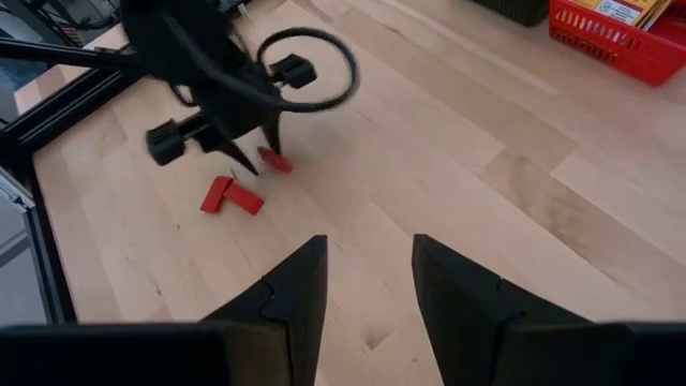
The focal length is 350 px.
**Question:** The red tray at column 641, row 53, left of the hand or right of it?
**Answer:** right

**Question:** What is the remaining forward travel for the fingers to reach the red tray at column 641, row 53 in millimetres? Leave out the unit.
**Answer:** 269

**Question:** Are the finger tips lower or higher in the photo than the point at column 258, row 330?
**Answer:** higher

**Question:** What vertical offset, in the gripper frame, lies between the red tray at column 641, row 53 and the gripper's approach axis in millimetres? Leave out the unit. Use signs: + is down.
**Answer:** -63

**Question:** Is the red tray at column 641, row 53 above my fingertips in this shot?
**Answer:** yes

